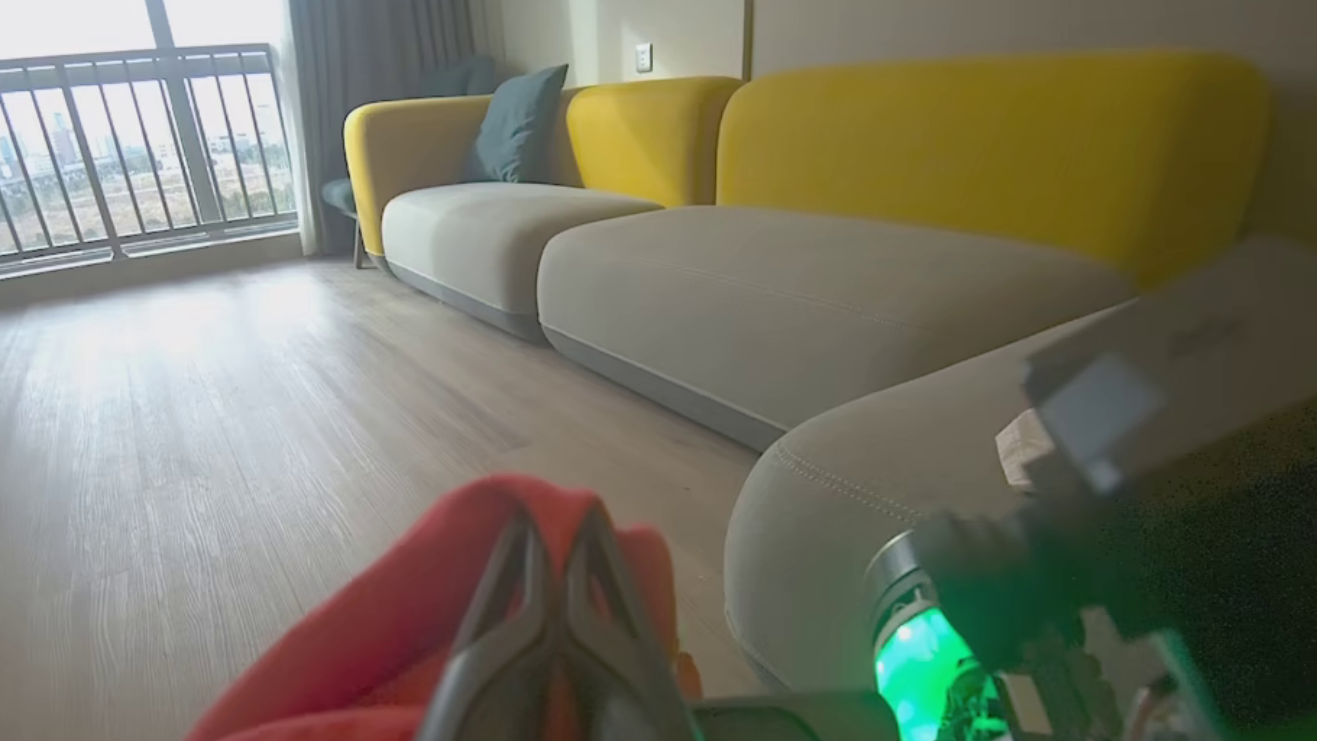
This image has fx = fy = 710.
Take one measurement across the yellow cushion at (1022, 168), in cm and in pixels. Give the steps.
True span ≈ 110.0 cm
Edge pixels: (718, 168), (1256, 168)
Span in the image = 1256 - 718 = 538 px
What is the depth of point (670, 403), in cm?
144.9
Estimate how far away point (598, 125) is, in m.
2.236
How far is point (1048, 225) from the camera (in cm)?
124.2
